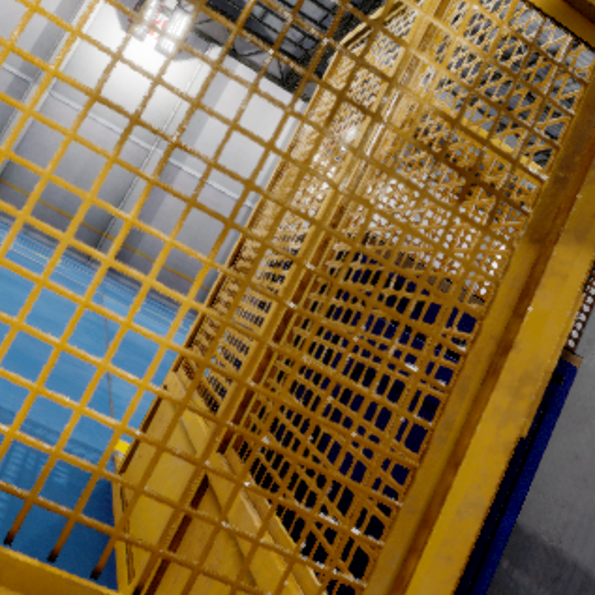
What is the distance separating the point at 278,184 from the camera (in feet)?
8.67

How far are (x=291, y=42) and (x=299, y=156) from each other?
17077mm

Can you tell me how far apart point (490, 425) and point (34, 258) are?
11.3 metres

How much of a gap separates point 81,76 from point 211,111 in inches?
741

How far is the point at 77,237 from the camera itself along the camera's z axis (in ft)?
57.6

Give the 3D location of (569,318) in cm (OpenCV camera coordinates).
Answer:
(35, 2, 82)

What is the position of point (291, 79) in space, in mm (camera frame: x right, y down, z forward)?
(-217, -7049, 18505)

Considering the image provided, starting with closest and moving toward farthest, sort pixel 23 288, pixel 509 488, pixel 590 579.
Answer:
pixel 509 488 → pixel 590 579 → pixel 23 288

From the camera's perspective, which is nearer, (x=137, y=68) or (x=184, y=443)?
(x=137, y=68)

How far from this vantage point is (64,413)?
3126 millimetres

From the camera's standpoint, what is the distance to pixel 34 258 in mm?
10782

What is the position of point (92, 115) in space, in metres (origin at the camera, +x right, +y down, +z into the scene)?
(-6.28, -5.60, 17.29)

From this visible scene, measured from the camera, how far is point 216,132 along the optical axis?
18564 millimetres

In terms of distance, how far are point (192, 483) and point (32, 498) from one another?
17 cm

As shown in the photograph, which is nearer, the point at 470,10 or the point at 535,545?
the point at 470,10

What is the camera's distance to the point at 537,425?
6.30 feet

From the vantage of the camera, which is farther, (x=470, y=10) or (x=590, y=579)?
(x=590, y=579)

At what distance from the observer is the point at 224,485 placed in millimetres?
1503

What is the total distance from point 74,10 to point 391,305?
18.8m

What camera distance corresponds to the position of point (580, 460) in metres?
2.88

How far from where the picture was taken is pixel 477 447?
2.54 feet

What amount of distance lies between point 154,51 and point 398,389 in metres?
18.4

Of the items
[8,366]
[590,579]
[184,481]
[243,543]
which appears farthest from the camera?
[8,366]
